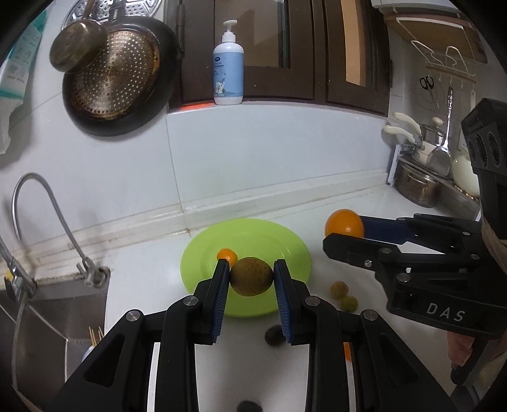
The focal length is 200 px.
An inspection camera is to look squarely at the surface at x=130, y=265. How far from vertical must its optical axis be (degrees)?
0°.
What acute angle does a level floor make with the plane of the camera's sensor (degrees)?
59°.
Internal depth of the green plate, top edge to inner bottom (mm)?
15 mm.
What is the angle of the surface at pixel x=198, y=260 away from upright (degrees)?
73°.
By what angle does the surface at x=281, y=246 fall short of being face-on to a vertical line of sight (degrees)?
18°.
